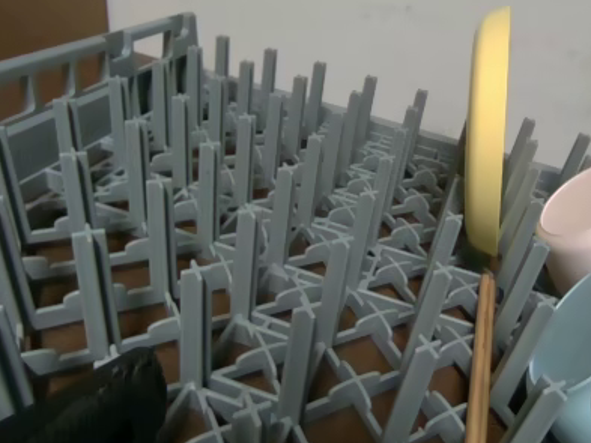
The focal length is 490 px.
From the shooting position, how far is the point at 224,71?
1.792 feet

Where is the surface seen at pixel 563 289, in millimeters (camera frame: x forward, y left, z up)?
(327, -192, -49)

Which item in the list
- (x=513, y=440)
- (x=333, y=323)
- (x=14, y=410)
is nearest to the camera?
(x=513, y=440)

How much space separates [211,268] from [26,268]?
0.109m

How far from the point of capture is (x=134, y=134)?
347 millimetres

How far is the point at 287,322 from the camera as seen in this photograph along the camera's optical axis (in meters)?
0.313

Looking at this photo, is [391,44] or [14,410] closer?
[14,410]

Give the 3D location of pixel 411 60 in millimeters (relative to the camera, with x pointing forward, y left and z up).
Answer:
(563, -138, 192)

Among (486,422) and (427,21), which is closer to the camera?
(486,422)

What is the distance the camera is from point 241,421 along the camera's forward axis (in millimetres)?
173

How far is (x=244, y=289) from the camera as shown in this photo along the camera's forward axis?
0.292 meters

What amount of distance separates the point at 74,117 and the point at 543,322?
335 mm

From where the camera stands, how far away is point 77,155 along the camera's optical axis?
29.2cm

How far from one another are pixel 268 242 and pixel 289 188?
4.9cm

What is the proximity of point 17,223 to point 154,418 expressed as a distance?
11.41 inches

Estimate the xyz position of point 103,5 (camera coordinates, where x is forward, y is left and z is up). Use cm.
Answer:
(68.6, 25.3, 28.9)

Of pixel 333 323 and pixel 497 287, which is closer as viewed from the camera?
pixel 333 323

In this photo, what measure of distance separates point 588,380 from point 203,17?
61.4cm

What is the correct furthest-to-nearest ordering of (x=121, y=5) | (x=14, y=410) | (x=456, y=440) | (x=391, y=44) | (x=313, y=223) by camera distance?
1. (x=121, y=5)
2. (x=391, y=44)
3. (x=313, y=223)
4. (x=456, y=440)
5. (x=14, y=410)

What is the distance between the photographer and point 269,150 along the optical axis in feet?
1.534

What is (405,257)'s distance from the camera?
36.3 cm

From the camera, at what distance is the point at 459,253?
1.195 feet

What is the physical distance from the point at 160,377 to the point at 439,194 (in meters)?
0.382
